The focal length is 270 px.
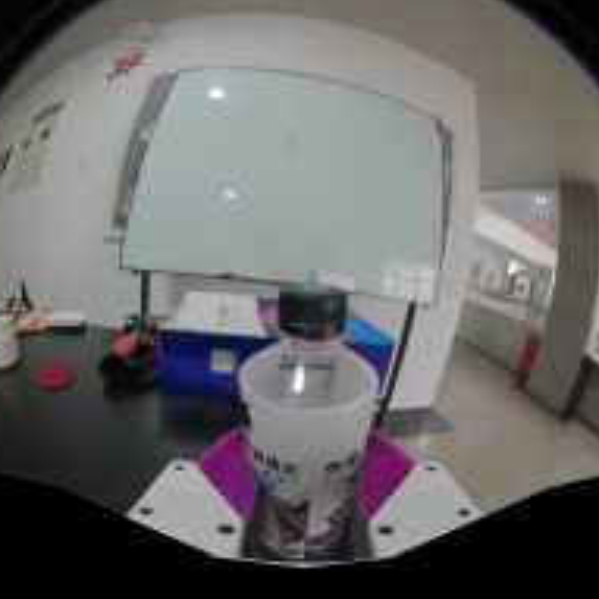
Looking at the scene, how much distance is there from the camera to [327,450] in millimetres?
92

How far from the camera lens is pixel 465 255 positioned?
1.501 m

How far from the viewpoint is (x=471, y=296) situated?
14.391 ft

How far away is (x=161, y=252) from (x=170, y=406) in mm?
653

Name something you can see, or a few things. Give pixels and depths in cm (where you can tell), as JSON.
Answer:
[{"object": "large whiteboard", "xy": [283, 189], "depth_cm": 89.6}, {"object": "white cup", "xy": [1, 340]}, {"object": "clear plastic water bottle", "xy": [305, 434]}, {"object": "dark table", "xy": [64, 440]}]

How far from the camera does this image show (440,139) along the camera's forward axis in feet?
3.229

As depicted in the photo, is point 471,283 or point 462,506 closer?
point 462,506

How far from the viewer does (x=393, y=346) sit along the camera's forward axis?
0.481 meters

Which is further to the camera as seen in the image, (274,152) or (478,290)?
(478,290)

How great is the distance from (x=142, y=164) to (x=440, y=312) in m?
1.739

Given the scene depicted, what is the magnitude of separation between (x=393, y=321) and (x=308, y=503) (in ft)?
4.980

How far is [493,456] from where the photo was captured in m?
1.281

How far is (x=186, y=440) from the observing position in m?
0.291

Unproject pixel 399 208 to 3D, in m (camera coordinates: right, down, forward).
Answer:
(0.386, -0.359, 0.978)

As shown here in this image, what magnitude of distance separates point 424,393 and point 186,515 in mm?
1964

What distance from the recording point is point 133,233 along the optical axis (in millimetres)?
818

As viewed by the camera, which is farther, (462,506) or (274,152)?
(274,152)

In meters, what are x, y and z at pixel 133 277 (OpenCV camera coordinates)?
(-0.869, -0.129, 1.245)
